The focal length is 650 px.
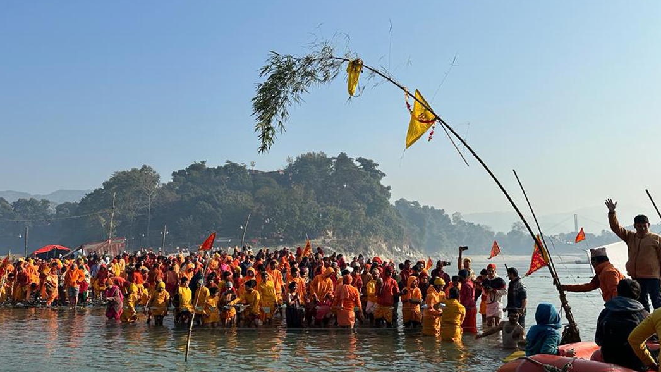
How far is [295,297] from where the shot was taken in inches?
640

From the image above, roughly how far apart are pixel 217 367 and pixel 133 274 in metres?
9.26

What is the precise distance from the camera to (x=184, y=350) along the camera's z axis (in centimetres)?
1267

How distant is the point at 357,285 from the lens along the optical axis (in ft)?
55.3

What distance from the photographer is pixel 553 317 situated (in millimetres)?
7777

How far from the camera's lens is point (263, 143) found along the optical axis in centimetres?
1251

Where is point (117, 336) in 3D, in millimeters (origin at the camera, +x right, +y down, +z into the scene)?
(-4819, 3392, 14687)

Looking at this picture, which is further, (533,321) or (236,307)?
(533,321)

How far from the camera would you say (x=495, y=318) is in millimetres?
14049

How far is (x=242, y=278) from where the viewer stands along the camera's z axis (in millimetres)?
17011

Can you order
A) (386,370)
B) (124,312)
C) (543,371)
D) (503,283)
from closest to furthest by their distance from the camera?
(543,371)
(386,370)
(503,283)
(124,312)

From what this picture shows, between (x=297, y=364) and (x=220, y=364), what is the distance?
1353 mm

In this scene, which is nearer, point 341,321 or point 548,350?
point 548,350

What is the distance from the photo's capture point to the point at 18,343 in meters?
13.8

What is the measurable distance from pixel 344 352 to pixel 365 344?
43.3 inches

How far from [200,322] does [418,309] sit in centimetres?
535

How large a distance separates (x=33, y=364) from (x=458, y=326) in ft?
26.9

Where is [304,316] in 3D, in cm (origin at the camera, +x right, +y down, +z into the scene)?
(-66, 328, 1637)

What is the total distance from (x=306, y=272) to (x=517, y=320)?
26.4ft

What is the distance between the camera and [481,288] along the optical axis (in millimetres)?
15837

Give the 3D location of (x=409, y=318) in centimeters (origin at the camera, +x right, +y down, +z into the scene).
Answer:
(197, 328, 1603)

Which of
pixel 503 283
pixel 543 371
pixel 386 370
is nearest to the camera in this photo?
pixel 543 371

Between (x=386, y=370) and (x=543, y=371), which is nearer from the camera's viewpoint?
(x=543, y=371)
